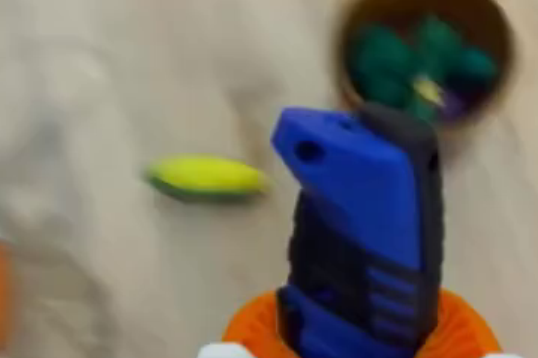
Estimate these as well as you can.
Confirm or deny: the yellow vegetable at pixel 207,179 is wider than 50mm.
no
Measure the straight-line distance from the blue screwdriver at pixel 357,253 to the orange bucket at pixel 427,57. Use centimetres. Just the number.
36.2
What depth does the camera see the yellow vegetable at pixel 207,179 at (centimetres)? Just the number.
43.9
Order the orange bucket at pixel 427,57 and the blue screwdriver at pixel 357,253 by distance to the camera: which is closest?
blue screwdriver
